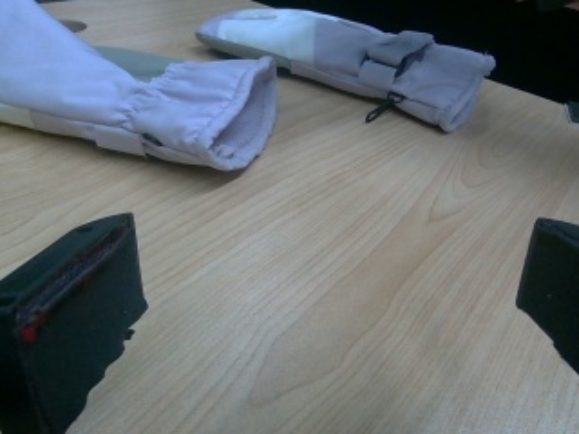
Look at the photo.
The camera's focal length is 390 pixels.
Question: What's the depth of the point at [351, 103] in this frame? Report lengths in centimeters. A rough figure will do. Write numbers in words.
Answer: Thirty centimetres

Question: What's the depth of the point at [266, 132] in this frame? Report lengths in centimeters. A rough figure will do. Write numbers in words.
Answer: Twenty-four centimetres

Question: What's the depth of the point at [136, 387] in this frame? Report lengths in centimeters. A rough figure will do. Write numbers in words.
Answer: Twelve centimetres

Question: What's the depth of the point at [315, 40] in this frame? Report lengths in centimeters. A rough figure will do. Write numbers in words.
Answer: Thirty centimetres

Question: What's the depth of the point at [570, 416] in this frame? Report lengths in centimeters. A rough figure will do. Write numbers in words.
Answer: Thirteen centimetres

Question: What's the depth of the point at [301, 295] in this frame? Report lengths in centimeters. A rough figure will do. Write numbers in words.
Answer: Sixteen centimetres

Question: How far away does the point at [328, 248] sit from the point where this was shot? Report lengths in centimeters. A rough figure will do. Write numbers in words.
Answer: Eighteen centimetres

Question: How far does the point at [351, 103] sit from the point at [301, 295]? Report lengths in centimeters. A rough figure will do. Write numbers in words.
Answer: Nineteen centimetres

